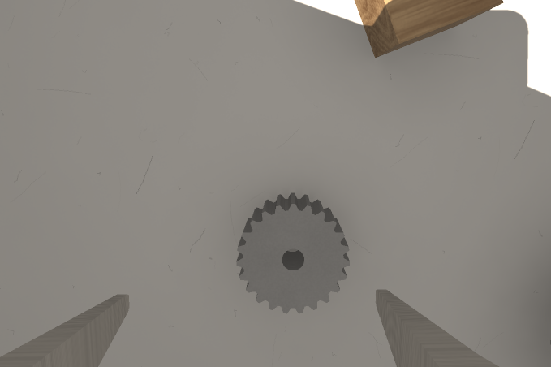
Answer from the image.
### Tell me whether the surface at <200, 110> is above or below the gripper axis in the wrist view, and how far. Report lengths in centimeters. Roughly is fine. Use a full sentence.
The vertical component of the surface at <200, 110>'s offset from the gripper axis, in the wrist image, is 6 centimetres up.

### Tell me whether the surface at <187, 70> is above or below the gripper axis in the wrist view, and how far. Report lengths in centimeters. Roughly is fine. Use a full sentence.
The vertical component of the surface at <187, 70>'s offset from the gripper axis, in the wrist image, is 8 centimetres up.

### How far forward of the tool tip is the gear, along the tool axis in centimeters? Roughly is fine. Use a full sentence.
In the pointing direction, the distance still to close between the jaws and the gear is 3 centimetres.

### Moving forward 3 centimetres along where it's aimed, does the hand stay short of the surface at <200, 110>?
Yes

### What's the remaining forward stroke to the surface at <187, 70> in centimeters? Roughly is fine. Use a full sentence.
The axial distance from the jaws to the surface at <187, 70> is 5 centimetres.

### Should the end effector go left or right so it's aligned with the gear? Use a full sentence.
In this image, the gear sits on the gripper's right.

